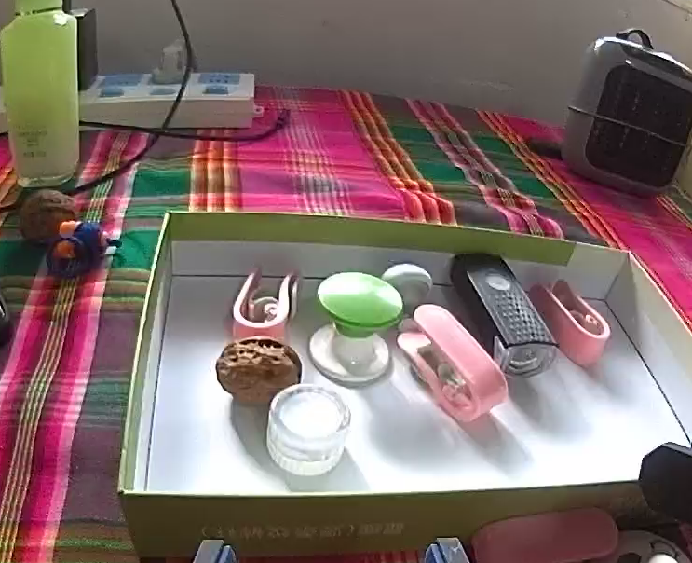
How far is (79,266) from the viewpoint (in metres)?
0.259

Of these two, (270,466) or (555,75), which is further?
(555,75)

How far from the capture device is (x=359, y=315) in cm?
21.1

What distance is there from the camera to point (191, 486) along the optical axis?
0.568 ft

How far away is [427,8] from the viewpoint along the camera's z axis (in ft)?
1.917

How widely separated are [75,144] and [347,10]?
0.355m

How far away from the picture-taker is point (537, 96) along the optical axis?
658 millimetres

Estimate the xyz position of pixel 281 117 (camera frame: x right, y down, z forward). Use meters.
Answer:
(-0.051, -0.135, 0.456)

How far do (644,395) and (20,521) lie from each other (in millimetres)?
272

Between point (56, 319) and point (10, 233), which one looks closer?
point (56, 319)

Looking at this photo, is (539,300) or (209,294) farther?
(539,300)

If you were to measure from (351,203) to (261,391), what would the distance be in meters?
0.181

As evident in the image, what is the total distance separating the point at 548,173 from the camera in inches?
18.50

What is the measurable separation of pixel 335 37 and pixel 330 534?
0.554 m

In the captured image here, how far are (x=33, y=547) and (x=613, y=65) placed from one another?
0.495 metres

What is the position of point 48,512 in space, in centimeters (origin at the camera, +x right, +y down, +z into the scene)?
(-9.8, 7.1, 15.8)

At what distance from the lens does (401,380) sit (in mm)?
230

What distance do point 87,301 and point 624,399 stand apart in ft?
0.828

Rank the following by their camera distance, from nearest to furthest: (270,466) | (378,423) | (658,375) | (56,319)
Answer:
(270,466), (378,423), (56,319), (658,375)

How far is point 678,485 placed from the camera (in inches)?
4.94

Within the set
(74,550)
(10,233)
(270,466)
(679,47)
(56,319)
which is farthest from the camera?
(679,47)

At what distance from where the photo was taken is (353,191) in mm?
354

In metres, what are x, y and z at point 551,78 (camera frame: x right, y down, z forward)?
(0.248, -0.259, 0.647)
